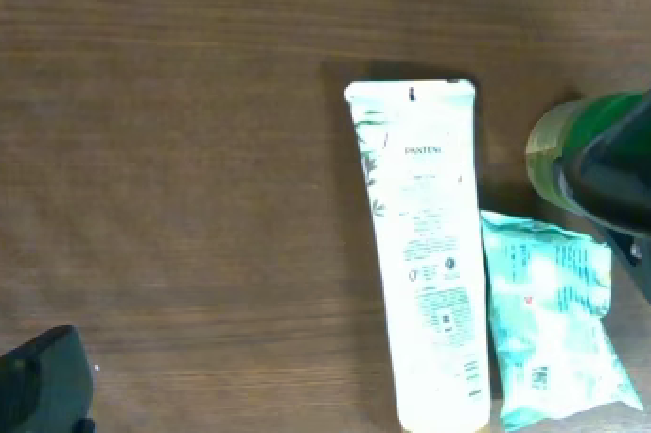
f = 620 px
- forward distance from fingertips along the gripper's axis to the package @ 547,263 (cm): 20
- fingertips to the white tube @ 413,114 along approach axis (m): 0.24
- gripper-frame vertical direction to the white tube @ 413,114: down
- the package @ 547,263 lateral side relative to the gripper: right
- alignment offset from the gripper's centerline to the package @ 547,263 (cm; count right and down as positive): [8, 13]
